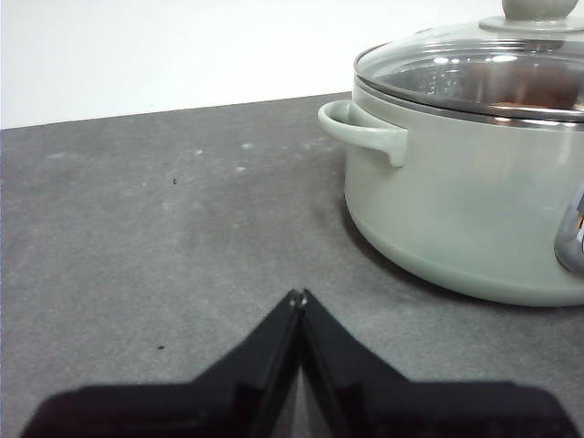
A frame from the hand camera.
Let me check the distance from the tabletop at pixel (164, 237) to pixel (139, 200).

The segment joining the tabletop at pixel (164, 237) and pixel (139, 200) has a length of 8.8 centimeters.

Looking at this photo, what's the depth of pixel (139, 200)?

The distance from the camera to pixel (139, 200) is 44.4 centimeters.

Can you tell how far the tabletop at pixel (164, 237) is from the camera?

The range from the camera to the tabletop at pixel (164, 237) is 38.1 centimeters.

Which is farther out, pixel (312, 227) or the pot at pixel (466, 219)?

Looking at pixel (312, 227) and the pot at pixel (466, 219), the one further back is pixel (312, 227).

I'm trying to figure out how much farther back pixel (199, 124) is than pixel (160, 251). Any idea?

The additional distance from the camera to pixel (199, 124), beyond pixel (160, 251), is 28.6 centimeters.

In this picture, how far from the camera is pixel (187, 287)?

Pixel (187, 287) is at a depth of 32.0 centimeters.

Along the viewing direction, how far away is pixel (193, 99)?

The camera is separated from pixel (193, 99) by 72.1 centimeters.

